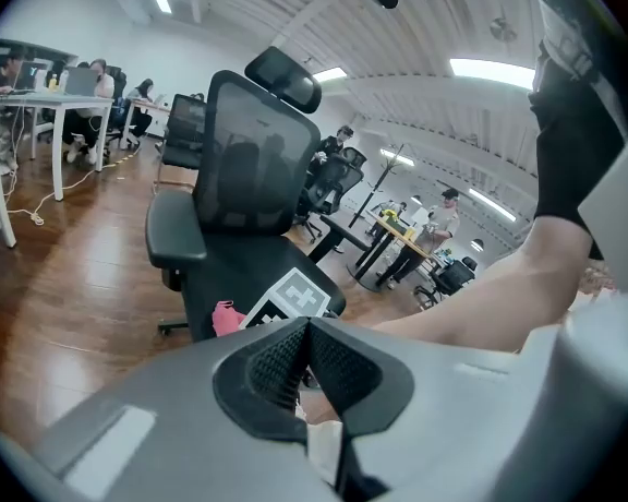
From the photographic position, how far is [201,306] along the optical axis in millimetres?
301

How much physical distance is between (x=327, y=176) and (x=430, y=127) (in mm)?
2808

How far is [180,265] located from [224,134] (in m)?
0.441

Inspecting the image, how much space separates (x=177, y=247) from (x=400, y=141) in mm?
4480

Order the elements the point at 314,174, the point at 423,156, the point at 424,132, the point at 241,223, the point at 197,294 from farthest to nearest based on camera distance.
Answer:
the point at 423,156 → the point at 424,132 → the point at 314,174 → the point at 241,223 → the point at 197,294

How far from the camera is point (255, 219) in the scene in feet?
1.979

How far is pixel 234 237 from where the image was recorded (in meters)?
0.572

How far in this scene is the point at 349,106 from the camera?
10.745 ft

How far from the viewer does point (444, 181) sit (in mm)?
3559

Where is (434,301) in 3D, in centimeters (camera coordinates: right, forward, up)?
(209.2, 248.7, -89.5)

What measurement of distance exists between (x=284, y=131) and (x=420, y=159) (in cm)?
507.0

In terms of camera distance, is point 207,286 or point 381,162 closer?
point 207,286

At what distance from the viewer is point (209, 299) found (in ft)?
1.070

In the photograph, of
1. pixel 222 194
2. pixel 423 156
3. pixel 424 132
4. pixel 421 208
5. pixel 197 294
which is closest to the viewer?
pixel 197 294

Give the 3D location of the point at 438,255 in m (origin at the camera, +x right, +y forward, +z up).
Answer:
(2.511, 2.910, -0.121)

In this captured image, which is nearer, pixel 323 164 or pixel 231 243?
pixel 231 243

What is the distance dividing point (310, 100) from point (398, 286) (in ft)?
8.512

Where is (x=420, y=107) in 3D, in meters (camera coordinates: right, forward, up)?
(1.895, 2.022, 2.464)

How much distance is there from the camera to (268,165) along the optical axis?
53.6cm

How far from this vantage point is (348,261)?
7.189ft

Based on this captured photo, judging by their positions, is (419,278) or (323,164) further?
(419,278)

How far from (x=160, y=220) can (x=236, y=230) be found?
39.7cm

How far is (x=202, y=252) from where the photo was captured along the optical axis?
0.192 metres
